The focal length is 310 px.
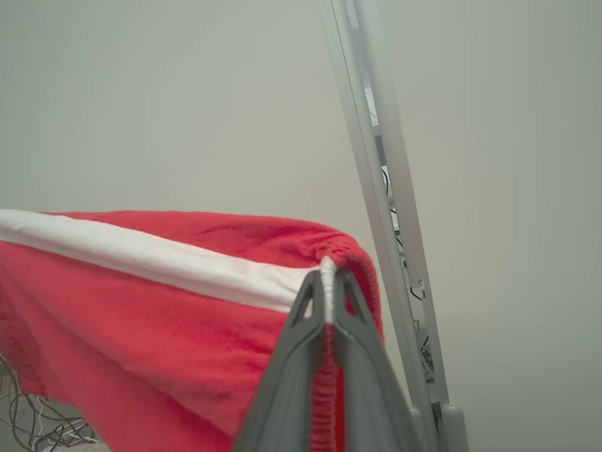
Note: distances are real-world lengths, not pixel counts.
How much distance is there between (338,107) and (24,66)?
2.272 ft

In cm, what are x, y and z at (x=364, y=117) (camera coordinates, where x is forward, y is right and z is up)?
(48.0, 9.6, 16.5)

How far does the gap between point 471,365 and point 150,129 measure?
2.468 feet

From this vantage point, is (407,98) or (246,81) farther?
(246,81)

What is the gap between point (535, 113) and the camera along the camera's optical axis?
0.385 metres

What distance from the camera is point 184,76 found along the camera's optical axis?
59.6cm

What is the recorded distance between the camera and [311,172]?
53.4 cm

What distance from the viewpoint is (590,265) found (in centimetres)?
38.7

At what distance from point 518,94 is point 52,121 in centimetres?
91.8

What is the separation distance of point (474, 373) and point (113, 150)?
0.843m

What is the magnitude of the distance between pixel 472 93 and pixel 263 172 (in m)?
0.350

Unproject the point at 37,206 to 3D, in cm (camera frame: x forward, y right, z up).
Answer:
(84.9, -68.5, 4.9)

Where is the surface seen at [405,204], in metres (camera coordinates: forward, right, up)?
(0.484, 0.166, 0.033)

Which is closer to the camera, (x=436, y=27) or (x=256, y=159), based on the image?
(x=436, y=27)

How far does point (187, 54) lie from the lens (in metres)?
0.583

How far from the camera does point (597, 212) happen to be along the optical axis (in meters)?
0.373

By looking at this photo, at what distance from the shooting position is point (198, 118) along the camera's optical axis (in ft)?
1.986

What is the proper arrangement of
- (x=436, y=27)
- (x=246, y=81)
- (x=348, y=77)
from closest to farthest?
(x=436, y=27) → (x=348, y=77) → (x=246, y=81)

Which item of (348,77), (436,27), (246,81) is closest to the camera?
(436,27)

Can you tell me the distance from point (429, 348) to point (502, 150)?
34.1 cm

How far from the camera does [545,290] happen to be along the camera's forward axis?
0.419m

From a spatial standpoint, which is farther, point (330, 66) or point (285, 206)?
point (285, 206)

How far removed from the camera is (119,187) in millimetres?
726
